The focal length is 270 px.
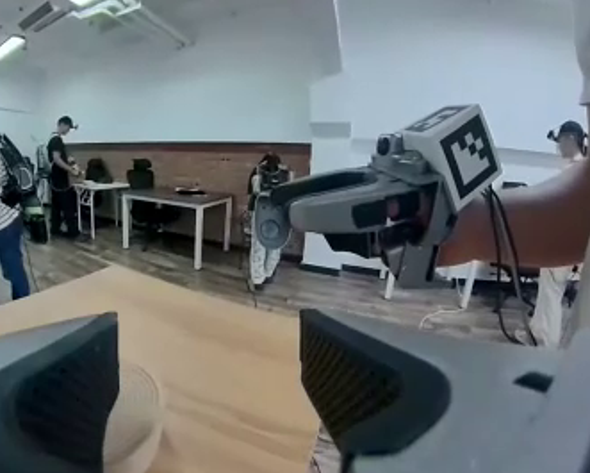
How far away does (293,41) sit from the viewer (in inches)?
108.07

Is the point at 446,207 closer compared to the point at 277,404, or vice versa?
the point at 446,207

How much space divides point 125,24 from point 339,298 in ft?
12.409

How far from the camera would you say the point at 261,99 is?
2983 millimetres

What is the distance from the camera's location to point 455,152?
7.92 inches

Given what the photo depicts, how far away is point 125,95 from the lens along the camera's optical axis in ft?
10.454

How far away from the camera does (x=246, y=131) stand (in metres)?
3.125

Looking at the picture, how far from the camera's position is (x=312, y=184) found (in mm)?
272

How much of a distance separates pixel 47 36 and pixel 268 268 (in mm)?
4923

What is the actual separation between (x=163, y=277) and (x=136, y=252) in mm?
775

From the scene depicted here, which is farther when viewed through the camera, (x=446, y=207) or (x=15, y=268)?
(x=15, y=268)

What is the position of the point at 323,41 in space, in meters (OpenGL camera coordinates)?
(0.312, 1.493, -1.842)

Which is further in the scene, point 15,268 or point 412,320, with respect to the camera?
point 412,320

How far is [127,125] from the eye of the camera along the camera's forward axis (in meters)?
3.328

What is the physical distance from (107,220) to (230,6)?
12.921ft

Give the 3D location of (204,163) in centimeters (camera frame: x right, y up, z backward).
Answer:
(-118.5, 96.9, -335.3)

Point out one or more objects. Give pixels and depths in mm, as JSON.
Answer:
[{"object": "box", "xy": [141, 420], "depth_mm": 297}]

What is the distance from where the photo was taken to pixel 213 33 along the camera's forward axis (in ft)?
9.173
